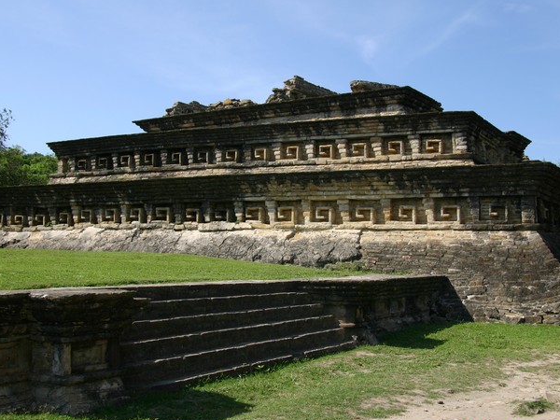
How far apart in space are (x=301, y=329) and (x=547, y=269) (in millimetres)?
6490

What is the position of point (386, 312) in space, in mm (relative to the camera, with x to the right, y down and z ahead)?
(2137, 2041, 12458)

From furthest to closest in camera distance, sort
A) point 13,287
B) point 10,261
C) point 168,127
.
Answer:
point 168,127
point 10,261
point 13,287

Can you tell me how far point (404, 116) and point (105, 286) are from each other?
1142cm

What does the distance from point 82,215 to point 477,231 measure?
12.2 meters

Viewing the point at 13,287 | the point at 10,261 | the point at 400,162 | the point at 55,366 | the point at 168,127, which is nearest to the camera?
the point at 55,366

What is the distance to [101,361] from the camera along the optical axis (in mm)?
6765

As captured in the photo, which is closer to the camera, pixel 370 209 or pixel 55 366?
pixel 55 366

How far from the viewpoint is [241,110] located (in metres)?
22.0

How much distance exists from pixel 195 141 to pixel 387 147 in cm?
646

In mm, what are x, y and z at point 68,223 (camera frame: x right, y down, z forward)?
(-6785, 432, 20248)

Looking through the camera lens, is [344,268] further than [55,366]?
Yes

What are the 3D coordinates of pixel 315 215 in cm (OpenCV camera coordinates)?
(96, 14, 1706)

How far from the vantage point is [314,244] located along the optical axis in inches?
646

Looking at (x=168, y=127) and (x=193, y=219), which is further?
(x=168, y=127)

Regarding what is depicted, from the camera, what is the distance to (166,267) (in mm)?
12992

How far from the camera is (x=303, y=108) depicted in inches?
816

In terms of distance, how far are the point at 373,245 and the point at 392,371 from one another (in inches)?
270

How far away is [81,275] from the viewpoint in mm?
9947

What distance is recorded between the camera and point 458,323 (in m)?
13.6

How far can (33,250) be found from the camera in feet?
57.3

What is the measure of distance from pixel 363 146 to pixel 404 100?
1987 millimetres

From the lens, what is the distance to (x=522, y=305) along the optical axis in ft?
43.8
